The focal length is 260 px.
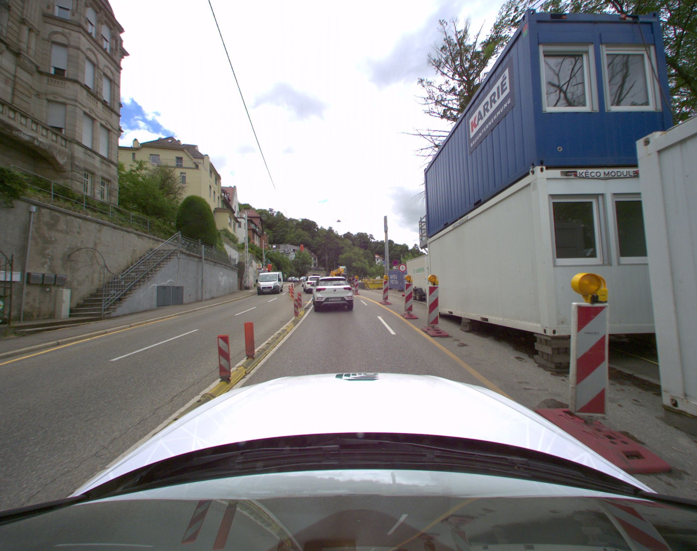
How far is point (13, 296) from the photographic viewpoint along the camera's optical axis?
7637 mm

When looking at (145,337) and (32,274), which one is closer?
(145,337)

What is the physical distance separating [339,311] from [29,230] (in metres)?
11.4

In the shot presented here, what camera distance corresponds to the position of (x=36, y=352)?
6.40 meters

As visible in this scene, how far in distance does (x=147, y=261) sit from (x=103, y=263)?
407cm

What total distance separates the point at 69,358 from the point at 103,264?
8832 mm

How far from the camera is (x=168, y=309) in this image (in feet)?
45.4

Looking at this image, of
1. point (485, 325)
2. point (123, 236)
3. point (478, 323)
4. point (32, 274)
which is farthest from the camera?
point (123, 236)

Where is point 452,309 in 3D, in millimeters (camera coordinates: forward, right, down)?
(8111, 3095, 1099)

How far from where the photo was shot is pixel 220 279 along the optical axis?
22.0m

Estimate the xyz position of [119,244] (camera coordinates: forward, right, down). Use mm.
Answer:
(13102, -11733, -1465)

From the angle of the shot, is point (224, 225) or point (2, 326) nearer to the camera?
point (2, 326)

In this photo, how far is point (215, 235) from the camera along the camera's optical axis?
22.7 meters

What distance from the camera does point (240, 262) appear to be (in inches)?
1416

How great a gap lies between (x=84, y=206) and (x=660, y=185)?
60.0 feet

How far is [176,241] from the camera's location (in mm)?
15691

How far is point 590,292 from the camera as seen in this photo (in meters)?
4.38

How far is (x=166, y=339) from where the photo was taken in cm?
703

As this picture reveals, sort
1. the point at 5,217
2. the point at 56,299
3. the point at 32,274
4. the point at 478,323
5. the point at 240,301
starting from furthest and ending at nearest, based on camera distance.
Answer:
the point at 240,301 > the point at 56,299 > the point at 32,274 > the point at 5,217 > the point at 478,323

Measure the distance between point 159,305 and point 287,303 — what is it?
6.67 m

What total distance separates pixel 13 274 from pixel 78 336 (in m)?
3.84

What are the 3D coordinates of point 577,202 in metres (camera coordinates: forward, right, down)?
(4.55, 3.91, -1.24)

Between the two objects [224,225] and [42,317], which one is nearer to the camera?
[42,317]
